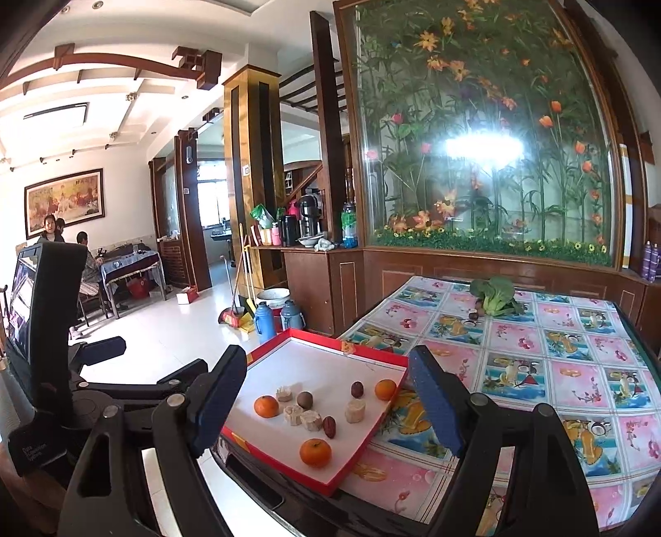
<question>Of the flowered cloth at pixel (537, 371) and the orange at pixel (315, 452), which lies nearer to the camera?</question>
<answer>The orange</answer>
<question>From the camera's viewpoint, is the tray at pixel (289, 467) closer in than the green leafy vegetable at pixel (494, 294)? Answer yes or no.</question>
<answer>Yes</answer>
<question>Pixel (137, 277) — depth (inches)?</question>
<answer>121.4 inches</answer>
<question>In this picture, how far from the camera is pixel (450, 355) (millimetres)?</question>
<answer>417 millimetres</answer>
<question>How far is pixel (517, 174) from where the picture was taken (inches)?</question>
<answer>40.8 inches</answer>
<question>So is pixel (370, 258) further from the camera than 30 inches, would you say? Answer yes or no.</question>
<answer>Yes</answer>
